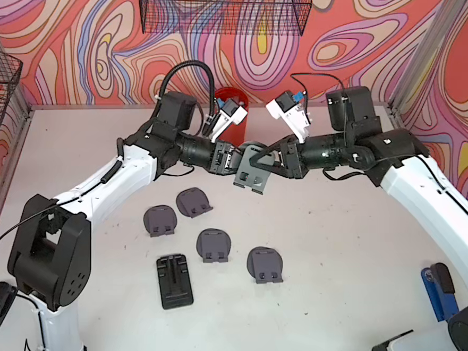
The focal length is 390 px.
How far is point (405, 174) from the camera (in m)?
0.517
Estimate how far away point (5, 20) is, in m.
1.024
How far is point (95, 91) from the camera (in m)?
1.216
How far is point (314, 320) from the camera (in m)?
0.828
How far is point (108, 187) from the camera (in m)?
0.554
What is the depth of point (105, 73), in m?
1.165
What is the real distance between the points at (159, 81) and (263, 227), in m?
0.536
